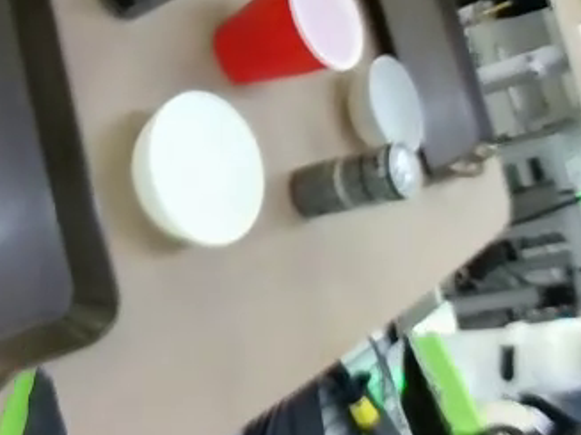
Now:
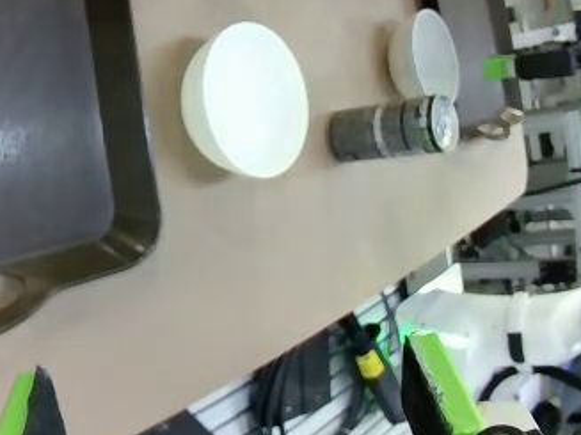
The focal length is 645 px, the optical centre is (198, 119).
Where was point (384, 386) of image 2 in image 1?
[381, 431]
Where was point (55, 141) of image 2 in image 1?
[7, 225]
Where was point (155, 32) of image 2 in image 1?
[101, 110]
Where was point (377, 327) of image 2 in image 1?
[368, 374]
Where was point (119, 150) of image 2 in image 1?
[72, 229]
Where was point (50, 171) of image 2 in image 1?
[4, 255]
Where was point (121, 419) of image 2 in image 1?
out of view
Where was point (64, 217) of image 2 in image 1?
[22, 298]
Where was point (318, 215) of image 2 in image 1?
[286, 273]
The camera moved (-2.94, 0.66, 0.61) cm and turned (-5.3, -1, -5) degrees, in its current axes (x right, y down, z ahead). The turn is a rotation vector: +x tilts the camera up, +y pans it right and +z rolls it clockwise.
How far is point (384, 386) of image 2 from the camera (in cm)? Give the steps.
In image 1: (381, 431)
Lens distortion: too large to triangulate
Depth by eye ~ 81.2 cm
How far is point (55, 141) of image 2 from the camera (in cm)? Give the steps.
In image 1: (7, 225)
Lens distortion: too large to triangulate
Depth by eye ~ 39.0 cm
